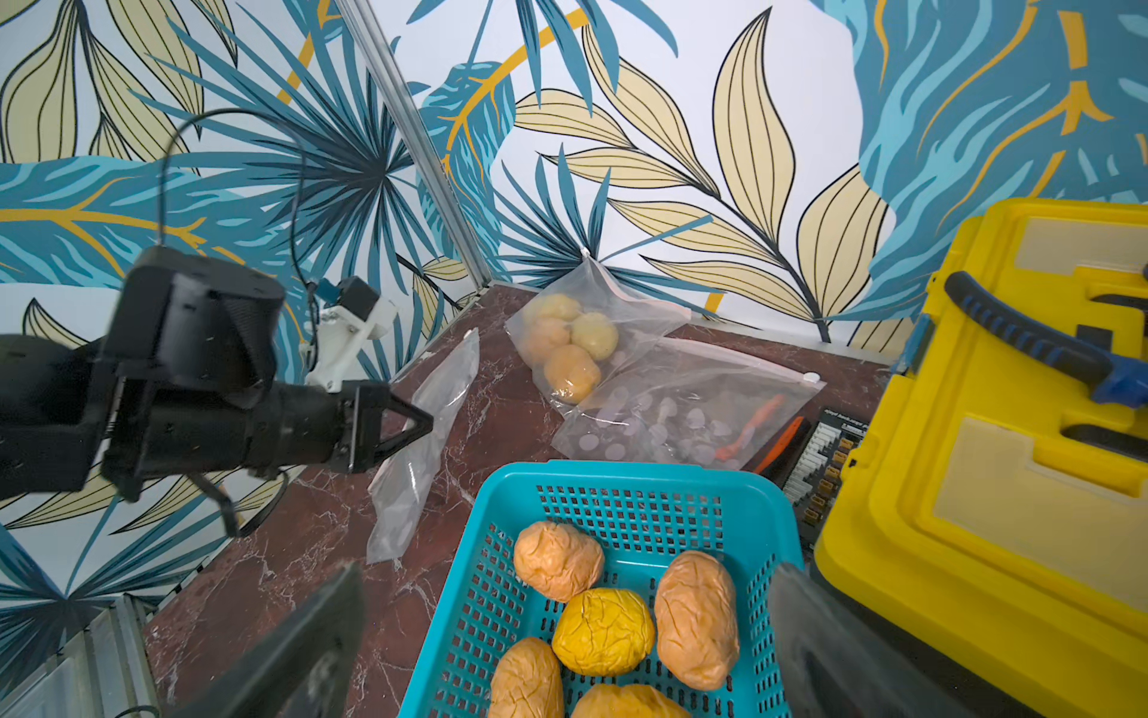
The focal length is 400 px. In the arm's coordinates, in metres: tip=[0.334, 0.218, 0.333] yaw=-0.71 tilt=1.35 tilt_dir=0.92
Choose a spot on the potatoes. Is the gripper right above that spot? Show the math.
Potatoes: pixel (604, 632)
Where the gripper would land: below the picture
Offset right in the picture ≈ -0.039 m
Offset up in the picture ≈ 0.076 m
Picture right, in the arm's axes = (cos(yaw), sin(yaw)) = (cos(-0.71), sin(-0.71)) = (0.758, -0.652)
Picture up, in the arm's axes = (-sin(yaw), cos(yaw)) = (0.652, 0.758)
Move = offset right * picture right + offset up * picture up = -0.039 * (0.758, -0.652) + 0.076 * (0.652, 0.758) = (0.020, 0.083) m
Goal = tip + move = (0.334, 0.218) + (0.020, 0.083) = (0.354, 0.301) m
Distance to move = sqrt(0.020^2 + 0.083^2) = 0.085 m
Lined up (within 0.02 m)? 0.085 >= 0.02, so no
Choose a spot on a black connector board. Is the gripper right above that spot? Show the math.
Black connector board: pixel (827, 447)
Where the gripper would land: below the picture
Offset right in the picture ≈ 0.196 m
Offset up in the picture ≈ 0.220 m
Picture right, in the arm's axes = (cos(yaw), sin(yaw)) = (cos(-0.71), sin(-0.71)) = (0.758, -0.652)
Picture up, in the arm's axes = (-sin(yaw), cos(yaw)) = (0.652, 0.758)
Move = offset right * picture right + offset up * picture up = 0.196 * (0.758, -0.652) + 0.220 * (0.652, 0.758) = (0.292, 0.039) m
Goal = tip + move = (0.334, 0.218) + (0.292, 0.039) = (0.626, 0.257) m
Distance to move = sqrt(0.292^2 + 0.039^2) = 0.295 m
Lined up (within 0.02 m)? 0.295 >= 0.02, so no
